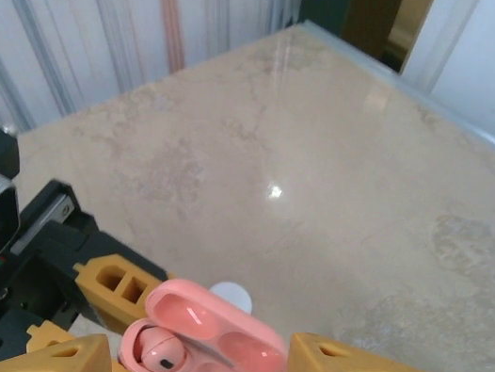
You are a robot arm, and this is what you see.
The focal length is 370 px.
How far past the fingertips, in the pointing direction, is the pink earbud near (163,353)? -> Approximately 0.033 m
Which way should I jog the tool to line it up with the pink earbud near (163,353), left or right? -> Left
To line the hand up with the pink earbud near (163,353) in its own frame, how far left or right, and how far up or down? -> Left by 0.014 m, down by 0.036 m
